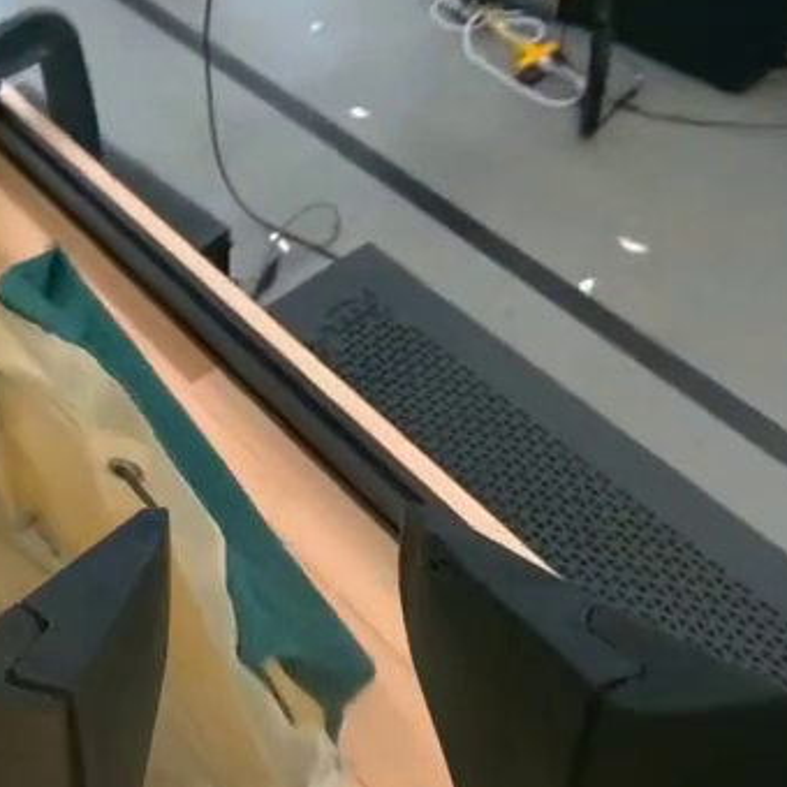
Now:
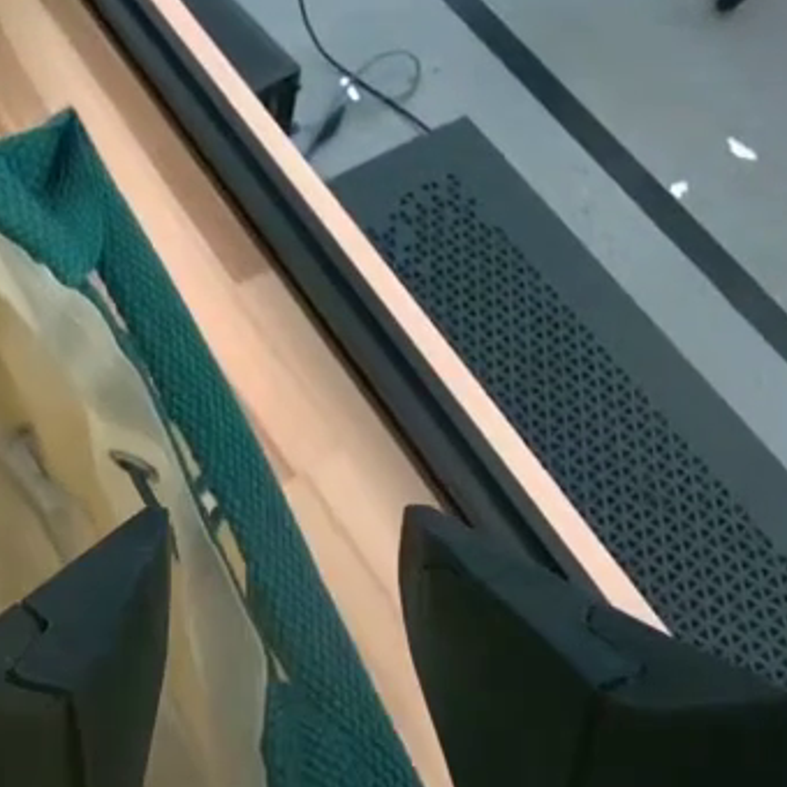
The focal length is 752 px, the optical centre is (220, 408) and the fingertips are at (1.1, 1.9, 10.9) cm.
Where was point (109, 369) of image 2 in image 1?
[104, 391]
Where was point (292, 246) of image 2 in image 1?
[234, 350]
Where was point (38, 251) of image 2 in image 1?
[47, 324]
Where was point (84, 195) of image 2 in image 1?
[72, 296]
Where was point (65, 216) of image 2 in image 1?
[61, 307]
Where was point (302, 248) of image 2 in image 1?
[242, 351]
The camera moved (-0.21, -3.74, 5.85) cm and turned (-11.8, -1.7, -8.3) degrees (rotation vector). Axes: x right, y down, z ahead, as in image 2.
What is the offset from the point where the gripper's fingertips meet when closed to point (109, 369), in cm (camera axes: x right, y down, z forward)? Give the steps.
Same point in image 1: (104, 391)
Lens distortion: small
With the camera's turn undone = (104, 391) rotated by (11.8, 1.7, 8.3) degrees = (139, 218)
Parallax in y = 218 - 369 = -151 px
Pixels from centre = 218 - 408 = -190 px
Depth = (focal length · move down - pixels from centre · move ahead) / parallax = (752 · (-3.74) - (-190) · 5.85) / (-151) = (-2812.48 - (-1111.5)) / (-151) = -1700.98 / (-151) = 11.3 cm
Right of the camera = (x - centre x) · depth / focal length = (109 - 220) · 11.3 / 752 = -1.7 cm
Down from the camera = (y - centre y) · depth / focal length = (369 - 408) · 11.3 / 752 = -0.6 cm
Offset = (right, down, depth) - fingertips = (-1.7, -0.6, 11.3) - (1.1, 1.9, 10.9) = (-2.8, -2.5, 0.4) cm
Between the fingers? no
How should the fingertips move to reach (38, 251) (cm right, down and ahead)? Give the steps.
Same point in image 1: (47, 324)
Lens distortion: small
With the camera's turn undone = (47, 324) rotated by (11.8, 1.7, 8.3) degrees = (88, 139)
Parallax in y = 139 - 251 = -112 px
Pixels from centre = 139 - 408 = -269 px
Depth = (focal length · move down - pixels from centre · move ahead) / parallax = (752 · (-3.74) - (-269) · 5.85) / (-112) = (-2812.48 - (-1573.65)) / (-112) = -1238.83 / (-112) = 11.1 cm
Right of the camera = (x - centre x) · depth / focal length = (38 - 220) · 11.1 / 752 = -2.7 cm
Down from the camera = (y - centre y) · depth / focal length = (251 - 408) · 11.1 / 752 = -2.3 cm
Offset = (right, down, depth) - fingertips = (-2.7, -2.3, 11.1) - (1.1, 1.9, 10.9) = (-3.8, -4.2, 0.2) cm
Between the fingers? no
